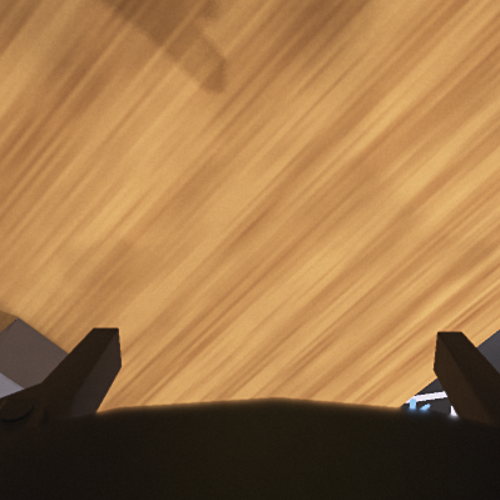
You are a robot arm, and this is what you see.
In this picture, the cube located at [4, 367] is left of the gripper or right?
Left, no doubt.
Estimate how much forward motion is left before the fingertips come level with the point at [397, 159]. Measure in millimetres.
The point at [397, 159]: 78 mm.
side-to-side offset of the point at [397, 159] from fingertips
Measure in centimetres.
About 4.3 cm to the right.
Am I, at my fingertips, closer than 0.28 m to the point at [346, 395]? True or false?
True.
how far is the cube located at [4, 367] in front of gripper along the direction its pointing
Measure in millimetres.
53 mm forward.
